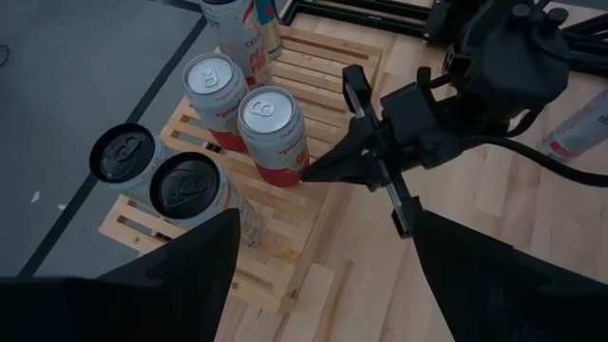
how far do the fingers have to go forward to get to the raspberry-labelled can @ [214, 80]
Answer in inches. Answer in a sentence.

The approach depth from the fingertips to the raspberry-labelled can @ [214, 80] is about 9.0 in.

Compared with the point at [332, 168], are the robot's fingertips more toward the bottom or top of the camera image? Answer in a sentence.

The robot's fingertips are nearer the bottom of the camera image than the point at [332, 168].

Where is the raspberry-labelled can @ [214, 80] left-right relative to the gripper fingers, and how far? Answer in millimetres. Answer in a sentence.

The lateral move that lines the hand up with the raspberry-labelled can @ [214, 80] is 104 mm to the left.

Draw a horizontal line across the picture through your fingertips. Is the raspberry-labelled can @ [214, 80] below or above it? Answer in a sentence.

The raspberry-labelled can @ [214, 80] appears above the fingertips in the picture.

